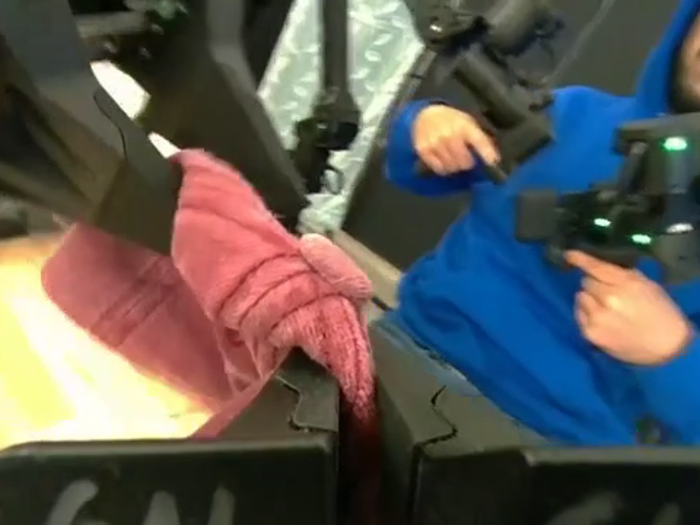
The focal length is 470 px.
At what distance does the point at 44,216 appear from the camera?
1.517 ft

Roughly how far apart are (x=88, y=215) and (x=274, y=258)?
0.063 meters

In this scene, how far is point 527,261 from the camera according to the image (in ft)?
2.289

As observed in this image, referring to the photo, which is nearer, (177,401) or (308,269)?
(308,269)

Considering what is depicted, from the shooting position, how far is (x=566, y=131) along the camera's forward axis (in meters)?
0.703

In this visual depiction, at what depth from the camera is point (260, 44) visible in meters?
0.555

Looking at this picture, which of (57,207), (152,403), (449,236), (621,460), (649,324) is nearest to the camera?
(621,460)

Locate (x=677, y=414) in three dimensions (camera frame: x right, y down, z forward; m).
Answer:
(0.374, 0.175, 0.566)

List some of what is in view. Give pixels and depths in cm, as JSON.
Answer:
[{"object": "blue hoodie", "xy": [543, 293], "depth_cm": 68.6}]

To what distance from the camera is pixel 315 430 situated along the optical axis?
0.196 ft

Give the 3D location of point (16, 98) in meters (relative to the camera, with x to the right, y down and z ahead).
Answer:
(-0.083, -0.041, 0.110)

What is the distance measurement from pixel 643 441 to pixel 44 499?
2.789ft

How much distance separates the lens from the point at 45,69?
10.1 cm

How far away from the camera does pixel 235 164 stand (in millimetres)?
161

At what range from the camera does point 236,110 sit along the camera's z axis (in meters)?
0.153

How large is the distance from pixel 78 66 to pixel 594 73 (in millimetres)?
2082

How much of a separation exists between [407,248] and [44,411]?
92.82 inches

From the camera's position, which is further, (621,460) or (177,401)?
(177,401)
